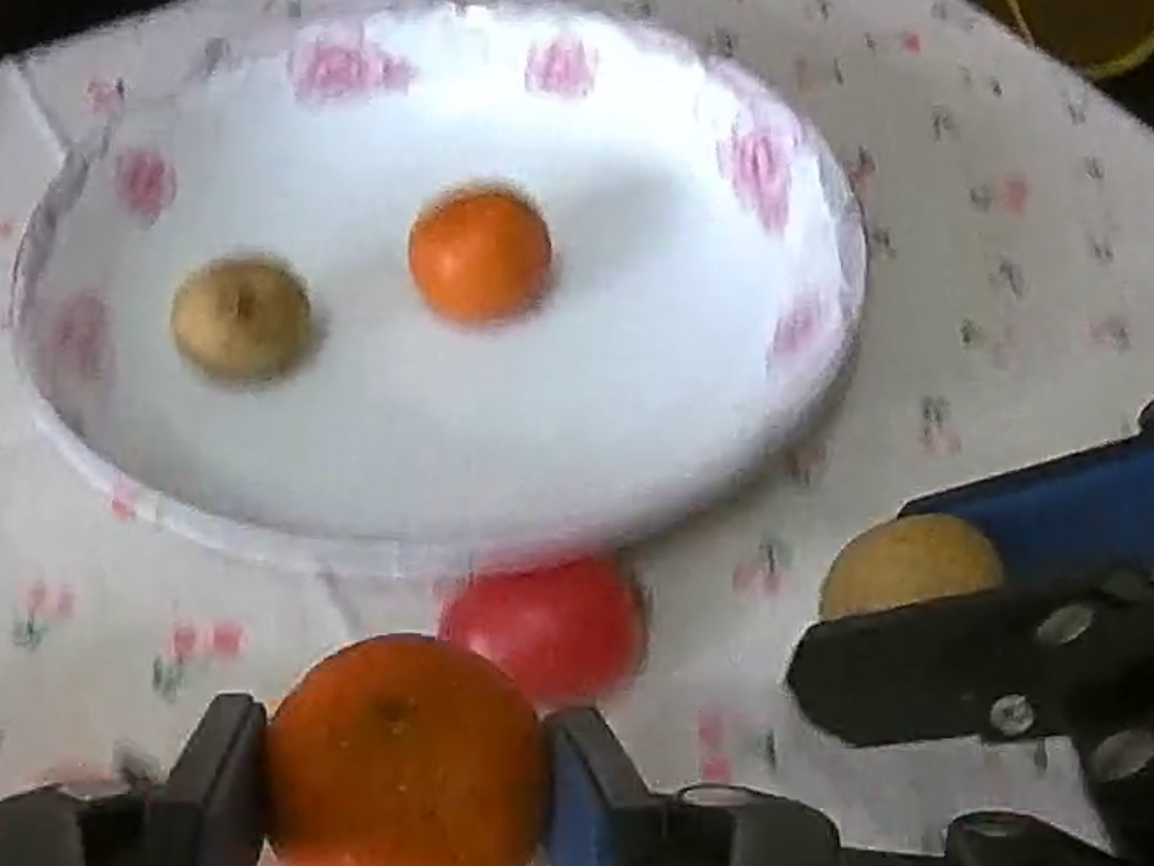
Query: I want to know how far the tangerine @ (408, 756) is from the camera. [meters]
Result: 0.138 m
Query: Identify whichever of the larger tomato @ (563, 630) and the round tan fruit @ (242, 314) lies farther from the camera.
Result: the round tan fruit
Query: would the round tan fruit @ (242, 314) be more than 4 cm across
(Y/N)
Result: N
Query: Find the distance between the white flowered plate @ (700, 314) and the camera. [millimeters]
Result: 283 mm
